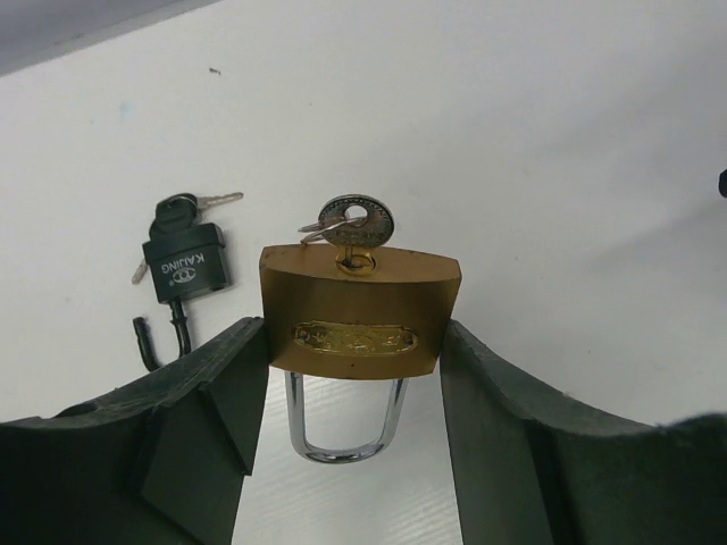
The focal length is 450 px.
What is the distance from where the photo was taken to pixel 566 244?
333 mm

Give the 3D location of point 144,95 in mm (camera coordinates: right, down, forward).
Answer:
(-196, -158, 385)

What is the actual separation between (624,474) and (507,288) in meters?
0.295

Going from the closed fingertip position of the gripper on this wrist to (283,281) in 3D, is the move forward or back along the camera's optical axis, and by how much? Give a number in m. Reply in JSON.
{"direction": "back", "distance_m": 0.027}

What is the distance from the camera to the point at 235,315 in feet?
1.111

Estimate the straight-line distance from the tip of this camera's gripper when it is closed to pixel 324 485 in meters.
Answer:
0.206

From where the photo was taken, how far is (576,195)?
340 mm

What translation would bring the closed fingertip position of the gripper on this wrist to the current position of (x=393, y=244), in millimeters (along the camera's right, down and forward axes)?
(24, -41, 192)

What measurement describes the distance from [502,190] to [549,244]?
0.180 ft

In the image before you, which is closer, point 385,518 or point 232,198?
point 385,518

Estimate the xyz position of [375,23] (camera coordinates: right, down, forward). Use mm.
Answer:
(6, -222, 386)

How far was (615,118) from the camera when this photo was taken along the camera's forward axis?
1.155ft

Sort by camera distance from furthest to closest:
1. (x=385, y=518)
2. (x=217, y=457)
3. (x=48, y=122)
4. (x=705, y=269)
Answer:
(x=48, y=122) > (x=705, y=269) > (x=385, y=518) > (x=217, y=457)

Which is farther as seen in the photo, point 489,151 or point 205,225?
point 489,151

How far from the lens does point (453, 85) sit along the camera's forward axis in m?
0.368

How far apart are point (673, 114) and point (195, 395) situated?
411 mm

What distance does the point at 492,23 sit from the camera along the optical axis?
0.378 meters

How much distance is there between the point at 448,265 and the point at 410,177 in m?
0.237

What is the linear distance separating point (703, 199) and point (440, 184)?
0.653ft

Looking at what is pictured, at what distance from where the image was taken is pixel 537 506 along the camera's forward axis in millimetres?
62

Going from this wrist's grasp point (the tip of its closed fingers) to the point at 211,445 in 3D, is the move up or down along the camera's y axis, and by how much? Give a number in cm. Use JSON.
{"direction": "down", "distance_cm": 1.9}

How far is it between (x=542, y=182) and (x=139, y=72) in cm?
35.9

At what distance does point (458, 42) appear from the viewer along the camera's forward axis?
376 mm

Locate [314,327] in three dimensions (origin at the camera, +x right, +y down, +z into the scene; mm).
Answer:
(-16, 15, 128)

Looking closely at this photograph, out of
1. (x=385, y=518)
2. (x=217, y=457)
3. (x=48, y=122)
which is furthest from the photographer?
(x=48, y=122)

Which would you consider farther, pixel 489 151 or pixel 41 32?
pixel 41 32

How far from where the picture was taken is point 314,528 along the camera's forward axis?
11.91 inches
